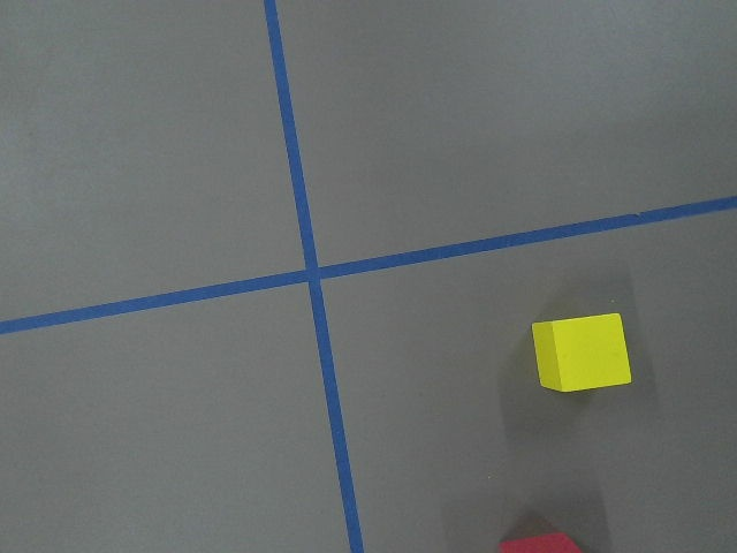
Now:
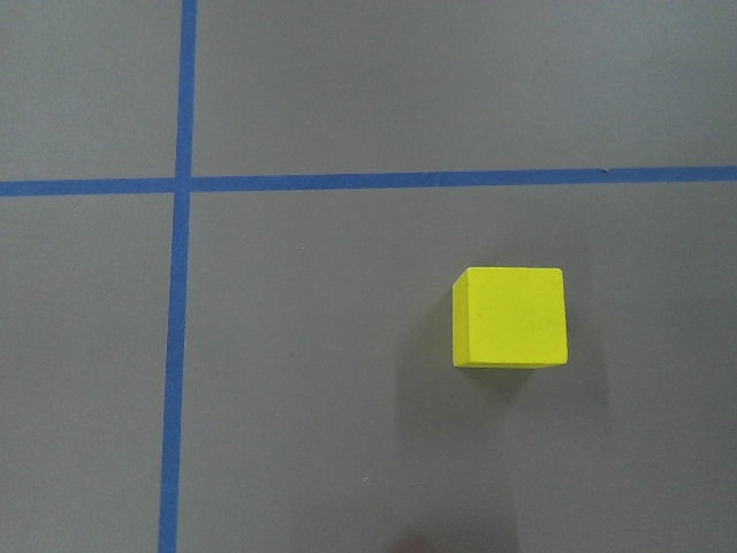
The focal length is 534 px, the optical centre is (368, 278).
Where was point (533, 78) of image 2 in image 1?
[572, 147]
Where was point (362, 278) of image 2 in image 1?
[462, 327]
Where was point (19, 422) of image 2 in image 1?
[230, 470]
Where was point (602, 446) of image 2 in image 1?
[657, 426]
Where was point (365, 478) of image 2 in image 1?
[489, 474]
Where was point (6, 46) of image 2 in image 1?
[148, 180]
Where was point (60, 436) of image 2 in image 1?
[263, 475]
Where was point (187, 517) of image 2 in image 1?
[366, 519]
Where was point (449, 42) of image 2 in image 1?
[501, 125]
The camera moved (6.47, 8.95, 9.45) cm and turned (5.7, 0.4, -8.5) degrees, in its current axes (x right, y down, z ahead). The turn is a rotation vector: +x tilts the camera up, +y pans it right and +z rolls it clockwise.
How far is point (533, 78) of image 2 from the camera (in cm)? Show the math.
In image 1: (572, 147)
Lens distortion: small
Without the rotation = (572, 147) rotated by (-5.7, -0.4, 8.5) degrees = (577, 233)
Parallax in y = 233 - 78 = 155 px
Pixels from centre = 233 - 278 = -45 px
Depth = (focal length × move down - pixels from centre × move ahead) / parallax = (534 × 8.95 - (-45) × 9.45) / 155 = (4779.3 - (-425.25)) / 155 = 5204.55 / 155 = 33.6 cm
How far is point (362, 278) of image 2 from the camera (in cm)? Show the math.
In image 1: (462, 327)
Lens distortion: small
Without the rotation = (462, 327) rotated by (-5.7, -0.4, 8.5) degrees = (447, 394)
Parallax in y = 394 - 278 = 116 px
Pixels from centre = 394 - 278 = 116 px
Depth = (focal length × move down - pixels from centre × move ahead) / parallax = (534 × 8.95 - 116 × 9.45) / 116 = (4779.3 - 1096.2) / 116 = 3683.1 / 116 = 31.8 cm
